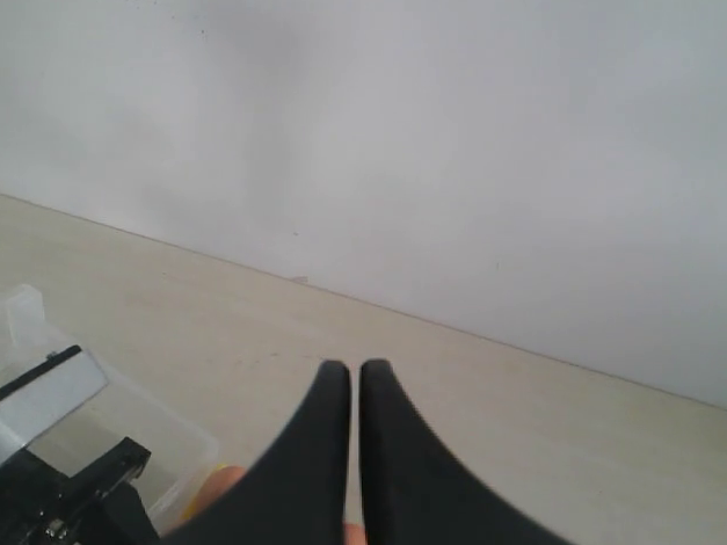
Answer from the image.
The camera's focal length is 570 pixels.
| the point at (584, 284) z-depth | 609 millimeters |
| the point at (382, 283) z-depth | 682 millimeters |
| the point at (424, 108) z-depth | 540 millimeters |
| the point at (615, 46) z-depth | 466 millimeters |
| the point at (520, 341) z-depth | 679 millimeters |
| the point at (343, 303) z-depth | 701 millimeters |
